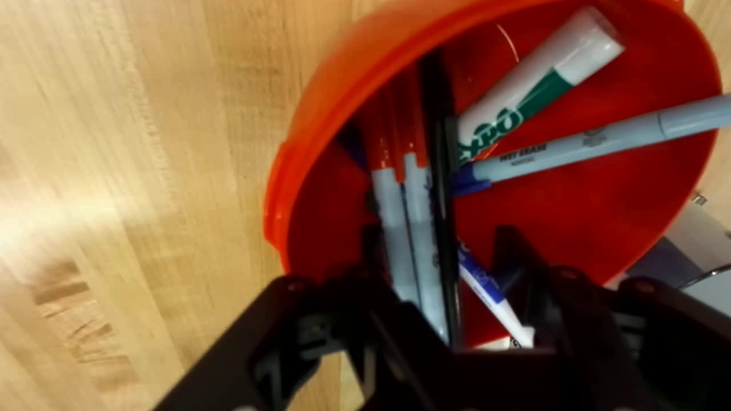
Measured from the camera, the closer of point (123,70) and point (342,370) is point (123,70).
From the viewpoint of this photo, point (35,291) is twenty-one centimetres away.
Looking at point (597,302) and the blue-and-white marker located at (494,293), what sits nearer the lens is point (597,302).
